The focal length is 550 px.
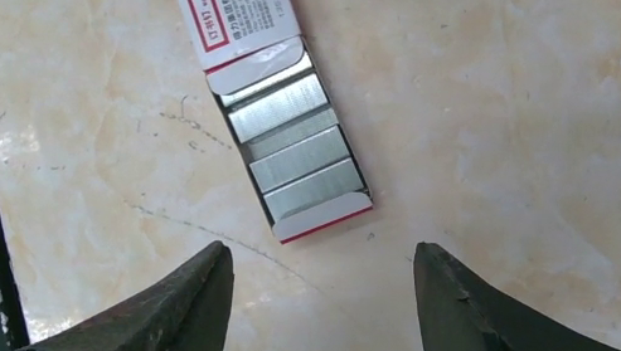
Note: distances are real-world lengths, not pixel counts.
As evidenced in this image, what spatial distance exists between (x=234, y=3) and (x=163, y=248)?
0.333 feet

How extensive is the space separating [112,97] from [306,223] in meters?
0.094

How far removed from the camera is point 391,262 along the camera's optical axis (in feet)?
0.676

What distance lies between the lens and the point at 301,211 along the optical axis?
0.202 m

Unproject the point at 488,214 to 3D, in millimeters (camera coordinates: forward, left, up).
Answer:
(197, -65, -14)

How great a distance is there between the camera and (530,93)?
18.9 centimetres

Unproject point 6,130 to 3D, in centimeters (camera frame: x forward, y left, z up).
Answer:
(23.4, 12.7, 1.9)

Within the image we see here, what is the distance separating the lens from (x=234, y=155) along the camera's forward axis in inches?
8.44

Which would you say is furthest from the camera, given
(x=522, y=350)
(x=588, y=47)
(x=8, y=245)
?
(x=8, y=245)

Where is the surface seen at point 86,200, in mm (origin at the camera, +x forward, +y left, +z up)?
(230, 92, -10)

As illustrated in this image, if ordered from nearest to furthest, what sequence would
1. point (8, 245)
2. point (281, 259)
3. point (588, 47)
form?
1. point (588, 47)
2. point (281, 259)
3. point (8, 245)

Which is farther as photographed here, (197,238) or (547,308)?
(197,238)

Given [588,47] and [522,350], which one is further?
[588,47]

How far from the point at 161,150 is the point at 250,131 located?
42 mm

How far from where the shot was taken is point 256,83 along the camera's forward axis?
20.0 cm

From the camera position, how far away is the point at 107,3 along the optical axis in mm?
219

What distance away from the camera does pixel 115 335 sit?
0.085 meters

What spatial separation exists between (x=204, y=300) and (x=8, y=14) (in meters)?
0.177

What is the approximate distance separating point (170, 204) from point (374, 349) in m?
0.099

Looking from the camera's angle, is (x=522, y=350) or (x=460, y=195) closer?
(x=522, y=350)

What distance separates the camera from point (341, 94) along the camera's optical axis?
20.3 cm

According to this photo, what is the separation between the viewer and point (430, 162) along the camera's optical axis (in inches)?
7.84

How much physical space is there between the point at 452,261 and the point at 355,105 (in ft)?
0.305
